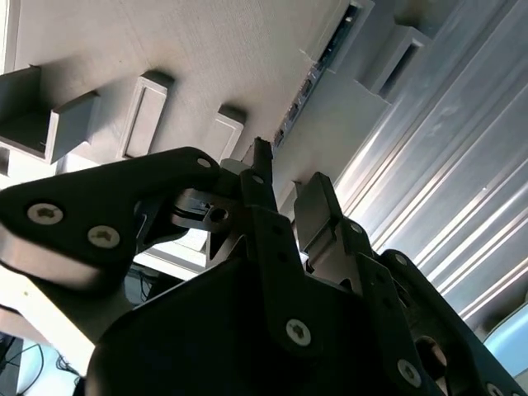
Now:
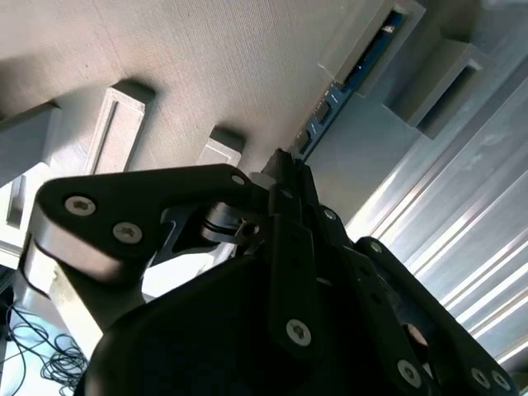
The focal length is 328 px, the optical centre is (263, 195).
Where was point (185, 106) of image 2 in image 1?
[197, 89]
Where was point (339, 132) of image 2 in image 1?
[321, 106]
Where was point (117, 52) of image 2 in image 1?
[144, 48]
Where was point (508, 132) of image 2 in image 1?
[461, 101]
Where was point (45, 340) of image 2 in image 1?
hidden
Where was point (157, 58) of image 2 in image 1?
[174, 52]
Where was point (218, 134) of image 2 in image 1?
[224, 110]
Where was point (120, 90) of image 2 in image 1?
[148, 78]
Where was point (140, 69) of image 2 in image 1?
[162, 61]
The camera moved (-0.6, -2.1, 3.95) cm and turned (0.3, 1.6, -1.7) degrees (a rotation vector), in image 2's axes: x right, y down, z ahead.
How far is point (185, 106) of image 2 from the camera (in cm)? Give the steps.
Same point in image 1: (197, 89)
Lens distortion: small
Without the rotation = (197, 89) rotated by (-0.3, -1.6, 1.7) degrees = (191, 88)
Disparity in y = 88 - 106 = -18 px
Pixels from centre = 88 - 195 = -107 px
Depth = (focal length * move down - pixels from centre * move ahead) / disparity = (328 * (-2.1) - (-107) * 3.95) / (-18) = (-688.8 - (-422.65)) / (-18) = -266.15 / (-18) = 14.8 cm
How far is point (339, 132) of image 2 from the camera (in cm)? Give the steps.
Same point in image 1: (321, 106)
Lens distortion: small
Without the rotation = (321, 106) rotated by (-0.3, -1.6, 1.7) degrees = (314, 110)
Disparity in x = 314 - 339 = -25 px
Pixels from centre = 314 - 263 = 51 px
Depth = (focal length * move right - pixels from centre * move ahead) / disparity = (328 * (-0.6) - 51 * 3.95) / (-25) = (-196.8 - 201.45) / (-25) = -398.25 / (-25) = 15.9 cm
